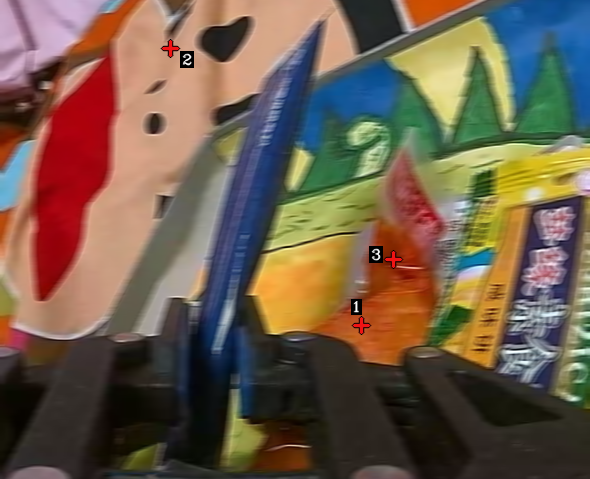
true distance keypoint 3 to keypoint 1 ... 23mm
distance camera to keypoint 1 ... 158mm
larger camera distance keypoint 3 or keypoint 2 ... keypoint 2
